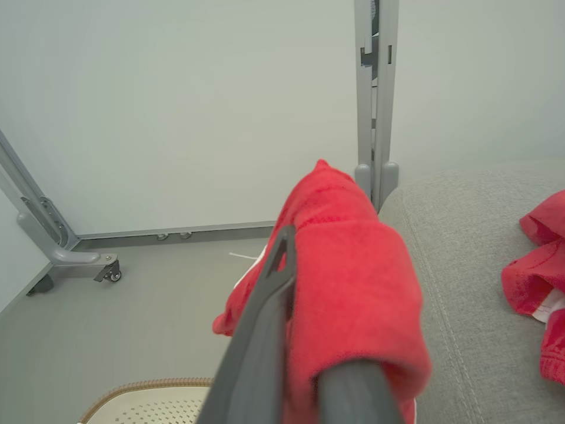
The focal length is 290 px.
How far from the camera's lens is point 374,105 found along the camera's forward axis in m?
0.66

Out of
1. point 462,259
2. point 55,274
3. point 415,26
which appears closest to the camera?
point 462,259

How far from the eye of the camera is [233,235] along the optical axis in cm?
96.4

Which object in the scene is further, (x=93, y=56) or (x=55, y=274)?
(x=55, y=274)

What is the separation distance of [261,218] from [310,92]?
1.256 ft

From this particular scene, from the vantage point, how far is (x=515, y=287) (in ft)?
0.75

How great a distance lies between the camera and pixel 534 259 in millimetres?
241

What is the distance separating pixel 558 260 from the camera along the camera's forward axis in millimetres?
223

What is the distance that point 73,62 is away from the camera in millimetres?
660

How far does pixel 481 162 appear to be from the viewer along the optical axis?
0.69m

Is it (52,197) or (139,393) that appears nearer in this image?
(139,393)

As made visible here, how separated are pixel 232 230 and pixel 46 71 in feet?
2.10

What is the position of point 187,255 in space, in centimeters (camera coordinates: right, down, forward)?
(-30.0, 13.7, 92.5)

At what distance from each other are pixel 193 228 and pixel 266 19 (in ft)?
2.00

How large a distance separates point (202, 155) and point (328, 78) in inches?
14.52

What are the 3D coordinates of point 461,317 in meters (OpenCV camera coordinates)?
(0.165, 0.097, 0.260)

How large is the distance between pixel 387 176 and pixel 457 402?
0.58 m

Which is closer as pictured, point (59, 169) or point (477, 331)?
point (477, 331)

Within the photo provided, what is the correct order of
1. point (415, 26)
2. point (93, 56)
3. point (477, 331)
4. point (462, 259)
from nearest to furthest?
point (477, 331) → point (462, 259) → point (415, 26) → point (93, 56)

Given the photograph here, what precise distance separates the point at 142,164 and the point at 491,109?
873 millimetres

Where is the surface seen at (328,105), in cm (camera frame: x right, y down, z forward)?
(10.7, -24.6, 66.2)

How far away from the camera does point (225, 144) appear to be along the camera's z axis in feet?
2.44

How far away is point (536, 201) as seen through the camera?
0.33m
